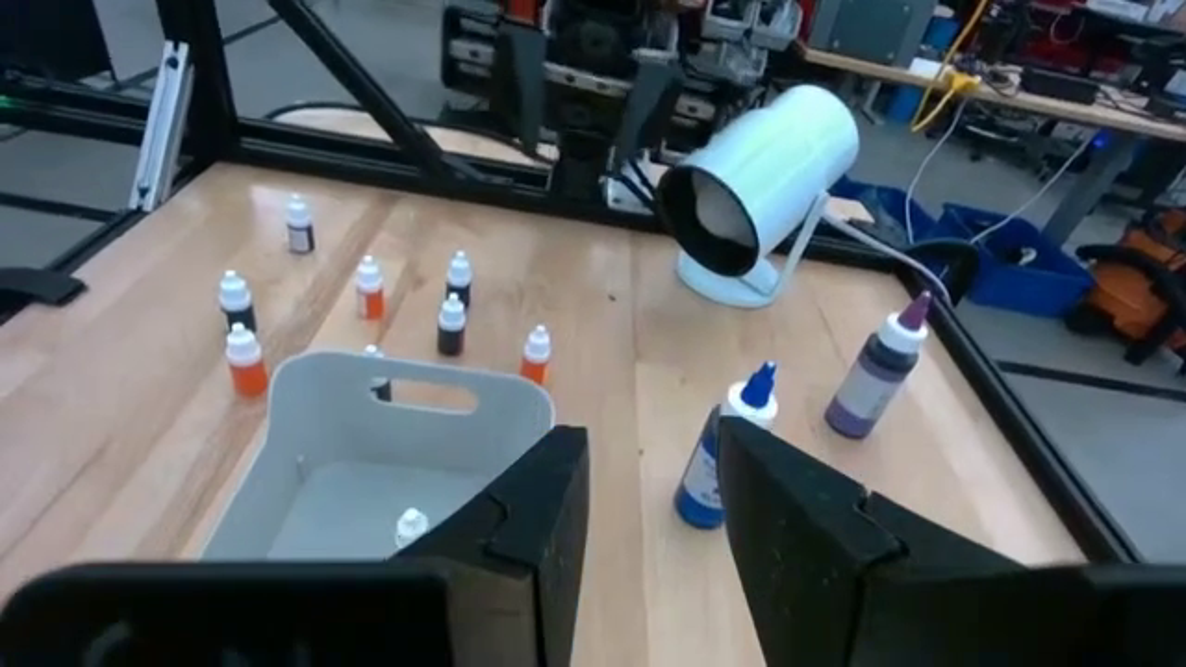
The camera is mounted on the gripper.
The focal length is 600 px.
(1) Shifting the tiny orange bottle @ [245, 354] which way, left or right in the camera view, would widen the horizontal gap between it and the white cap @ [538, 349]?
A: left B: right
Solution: A
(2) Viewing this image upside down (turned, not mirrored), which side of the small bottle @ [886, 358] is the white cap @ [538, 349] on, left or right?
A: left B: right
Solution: B
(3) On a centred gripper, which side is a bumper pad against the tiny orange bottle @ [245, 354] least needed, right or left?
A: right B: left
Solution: A
